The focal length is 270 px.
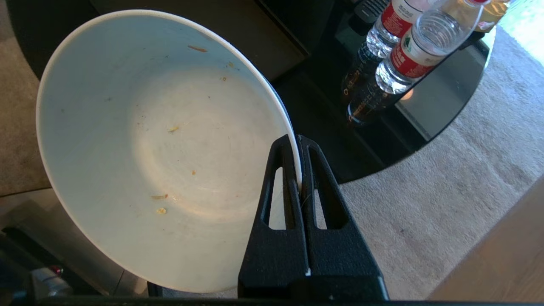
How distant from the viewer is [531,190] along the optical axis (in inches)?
36.11

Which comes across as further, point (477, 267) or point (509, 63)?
point (509, 63)

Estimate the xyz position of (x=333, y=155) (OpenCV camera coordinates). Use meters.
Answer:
(0.096, 0.002, 0.434)

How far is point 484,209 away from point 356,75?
2.458ft

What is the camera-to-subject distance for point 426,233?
33.49 inches

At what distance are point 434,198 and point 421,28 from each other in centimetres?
69.1

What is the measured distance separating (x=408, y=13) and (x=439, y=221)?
0.712 m

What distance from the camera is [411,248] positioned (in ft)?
2.740

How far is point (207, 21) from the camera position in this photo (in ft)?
1.559

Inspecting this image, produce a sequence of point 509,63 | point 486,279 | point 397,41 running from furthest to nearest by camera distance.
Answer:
point 509,63 > point 486,279 > point 397,41

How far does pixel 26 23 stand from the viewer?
1.433 feet

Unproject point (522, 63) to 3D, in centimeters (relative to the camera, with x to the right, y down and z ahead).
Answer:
(97.8, -35.8, 106.4)

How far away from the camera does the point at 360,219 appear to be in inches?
33.19

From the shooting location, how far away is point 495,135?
37.98 inches

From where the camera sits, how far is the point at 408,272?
0.815 meters

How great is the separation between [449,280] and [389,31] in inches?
30.24

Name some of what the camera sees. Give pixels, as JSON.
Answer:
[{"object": "scraps", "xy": [172, 128]}]

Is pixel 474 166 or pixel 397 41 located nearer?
pixel 397 41
